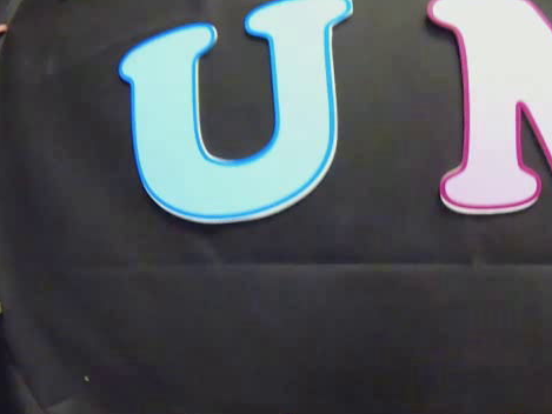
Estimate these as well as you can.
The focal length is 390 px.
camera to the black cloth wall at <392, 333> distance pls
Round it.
Maybe 0.43 m.
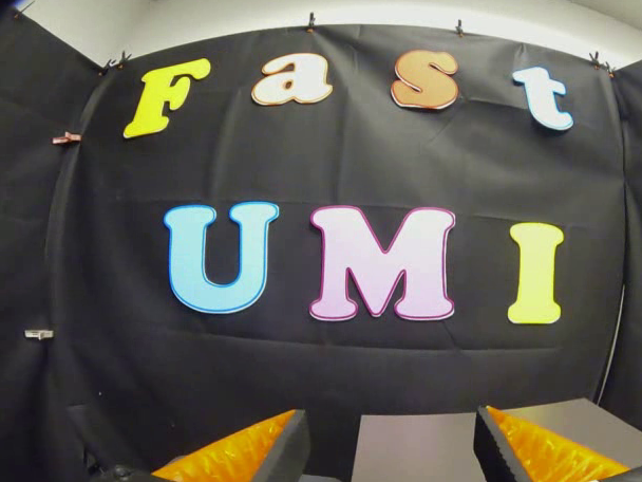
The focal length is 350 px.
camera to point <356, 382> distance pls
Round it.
Maybe 0.77 m.
